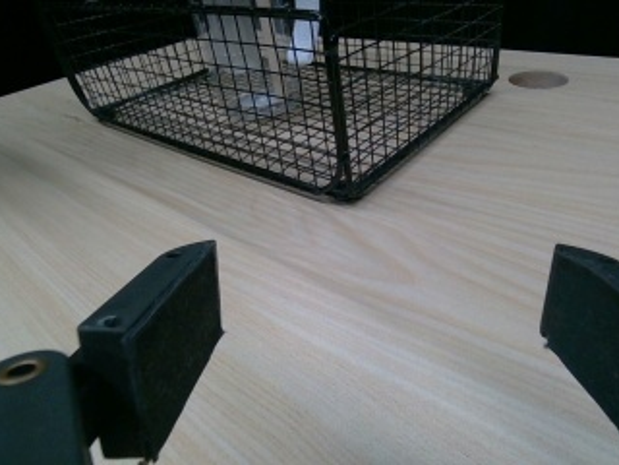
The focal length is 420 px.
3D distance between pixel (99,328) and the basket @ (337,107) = 16.7 centimeters
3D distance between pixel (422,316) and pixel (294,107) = 26.3 centimeters
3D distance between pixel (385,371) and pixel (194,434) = 7.0 centimeters
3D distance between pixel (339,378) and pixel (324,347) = 1.6 centimeters
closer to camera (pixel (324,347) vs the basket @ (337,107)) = pixel (324,347)
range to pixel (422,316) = 17.0 centimeters
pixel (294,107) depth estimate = 38.0 centimeters
